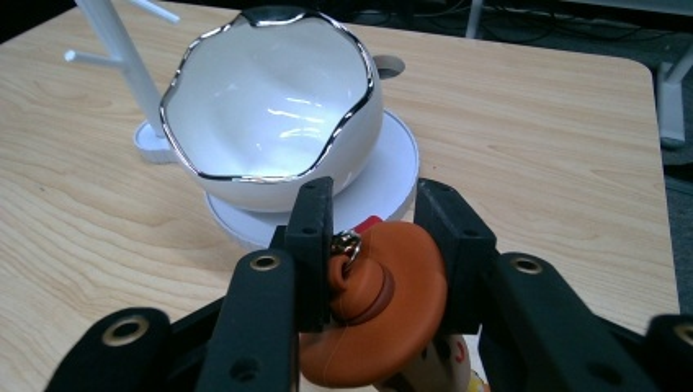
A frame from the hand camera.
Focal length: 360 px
Of the keychain @ (x=380, y=307) and the spot at pixel (x=35, y=263), the one sitting further away is the spot at pixel (x=35, y=263).
The estimated depth of the spot at pixel (x=291, y=268) from the camera is 2.6 inches.
The image puts the spot at pixel (x=507, y=204) at a depth of 9.9 inches.
The range from the camera to the spot at pixel (x=563, y=190) is 10.1 inches.
The distance between the lens and the spot at pixel (x=628, y=116) is 11.8 inches.
Looking through the camera, the spot at pixel (x=116, y=123) is about 14.2 inches away.
In this image, the depth of the spot at pixel (x=420, y=71) is roughly 14.6 inches.
